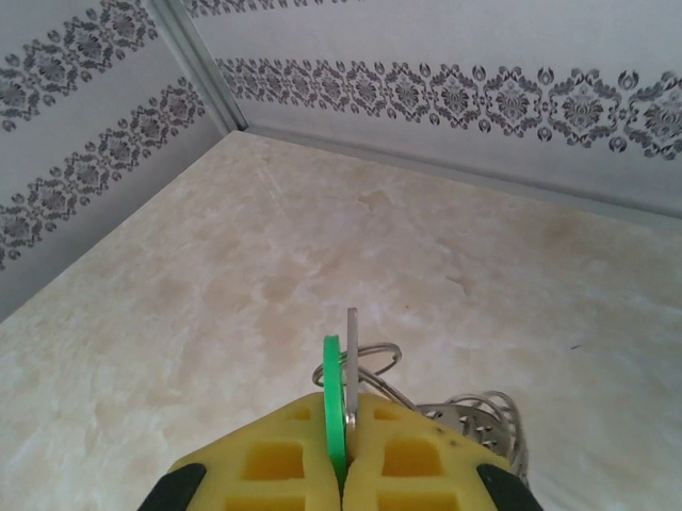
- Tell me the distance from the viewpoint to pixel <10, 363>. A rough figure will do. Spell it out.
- forty-nine centimetres
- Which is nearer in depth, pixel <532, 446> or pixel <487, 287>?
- pixel <532, 446>
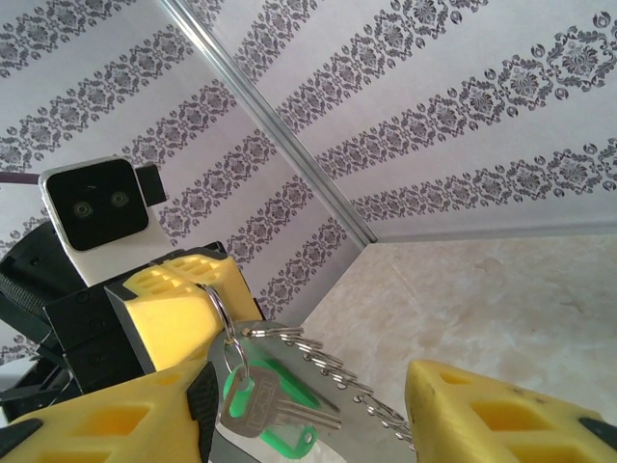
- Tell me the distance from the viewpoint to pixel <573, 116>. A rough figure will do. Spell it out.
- forty-three centimetres
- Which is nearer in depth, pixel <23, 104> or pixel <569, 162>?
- pixel <569, 162>
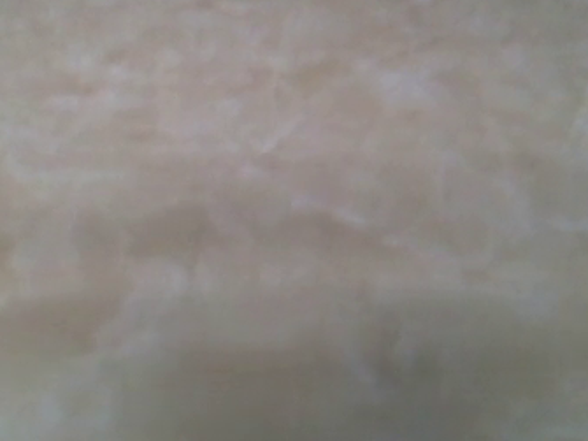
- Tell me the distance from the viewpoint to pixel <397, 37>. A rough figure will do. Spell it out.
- thirty-eight centimetres
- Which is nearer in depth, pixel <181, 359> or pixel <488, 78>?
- pixel <181, 359>
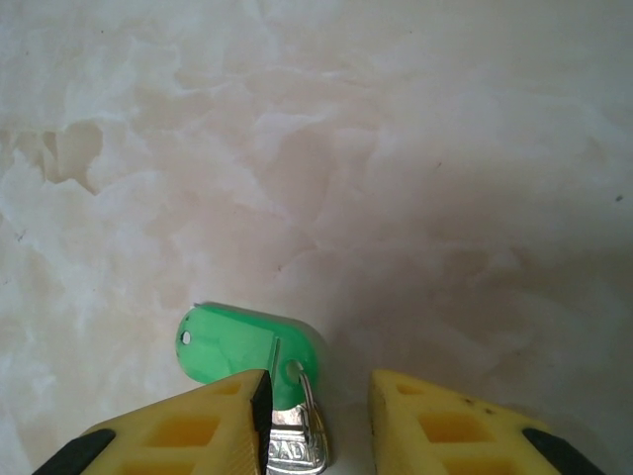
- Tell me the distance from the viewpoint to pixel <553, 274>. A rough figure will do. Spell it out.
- eight centimetres
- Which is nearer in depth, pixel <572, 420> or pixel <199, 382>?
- pixel <572, 420>
